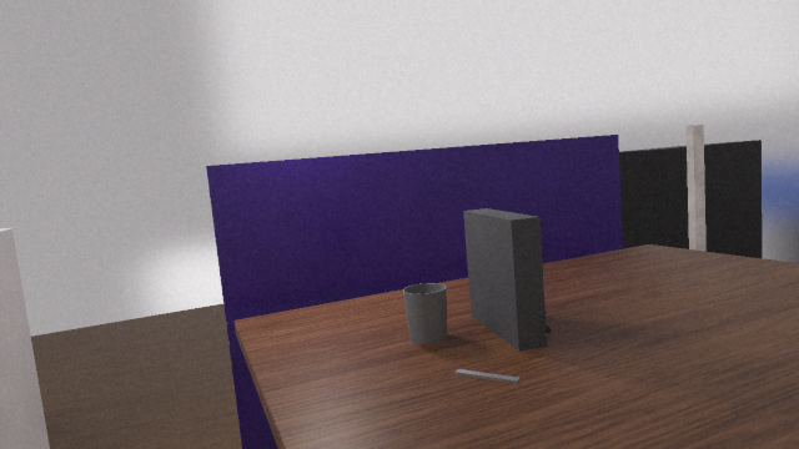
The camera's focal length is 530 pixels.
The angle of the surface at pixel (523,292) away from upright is 0 deg.
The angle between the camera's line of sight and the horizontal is 6 deg.
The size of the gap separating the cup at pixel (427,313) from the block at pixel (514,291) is 0.072 m.
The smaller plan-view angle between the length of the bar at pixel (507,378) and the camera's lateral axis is 31 deg.
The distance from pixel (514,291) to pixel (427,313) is 0.150 m.
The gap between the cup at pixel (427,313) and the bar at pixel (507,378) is 0.126 m.
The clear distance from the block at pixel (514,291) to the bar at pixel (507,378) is 0.101 m.
